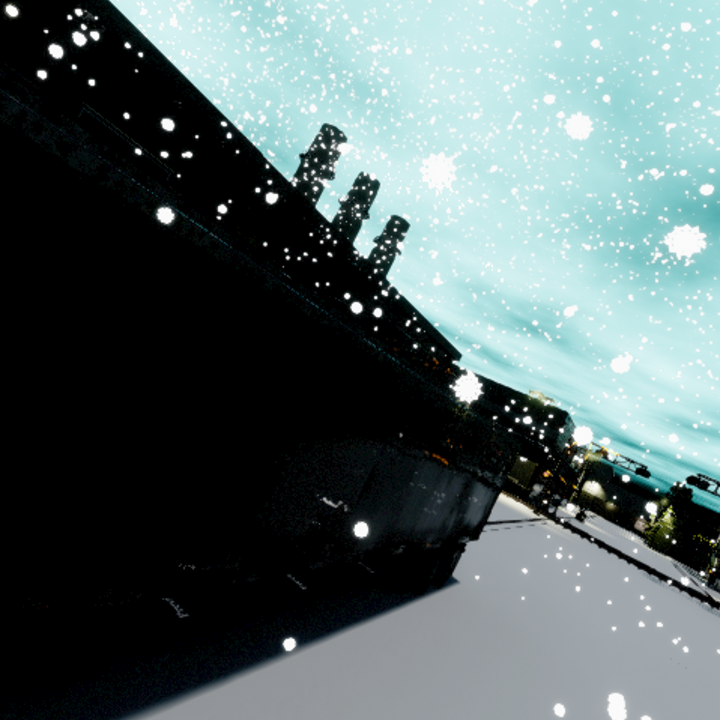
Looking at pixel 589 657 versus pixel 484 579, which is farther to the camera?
pixel 484 579

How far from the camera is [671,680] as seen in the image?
40.6ft

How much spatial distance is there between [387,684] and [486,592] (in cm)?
708

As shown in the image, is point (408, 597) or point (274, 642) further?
point (408, 597)

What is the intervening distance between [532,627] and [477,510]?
338 centimetres

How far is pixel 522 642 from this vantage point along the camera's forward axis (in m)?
10.2

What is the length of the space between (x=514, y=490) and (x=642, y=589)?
20611mm

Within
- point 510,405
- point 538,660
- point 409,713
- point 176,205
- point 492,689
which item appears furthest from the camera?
point 510,405

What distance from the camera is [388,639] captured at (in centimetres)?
770

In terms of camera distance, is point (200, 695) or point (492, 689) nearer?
point (200, 695)

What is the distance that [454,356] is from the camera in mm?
47311

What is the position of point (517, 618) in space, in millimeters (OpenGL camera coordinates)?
(4032, -6576, -11643)

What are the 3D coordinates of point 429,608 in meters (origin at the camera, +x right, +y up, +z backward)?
(1.48, -5.19, -9.76)

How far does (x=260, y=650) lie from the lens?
19.8 ft

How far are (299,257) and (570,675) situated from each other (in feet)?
69.5

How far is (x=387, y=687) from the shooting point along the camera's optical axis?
6.37 metres

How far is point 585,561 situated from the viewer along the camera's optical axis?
2785 centimetres

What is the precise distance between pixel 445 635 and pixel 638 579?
30637 millimetres

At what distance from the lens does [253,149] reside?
2220cm

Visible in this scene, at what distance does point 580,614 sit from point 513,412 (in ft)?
136

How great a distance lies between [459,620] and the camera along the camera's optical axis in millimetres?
9858

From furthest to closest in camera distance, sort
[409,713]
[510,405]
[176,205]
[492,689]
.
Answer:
[510,405], [492,689], [409,713], [176,205]

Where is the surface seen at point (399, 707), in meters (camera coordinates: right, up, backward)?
(0.53, -4.50, -6.07)
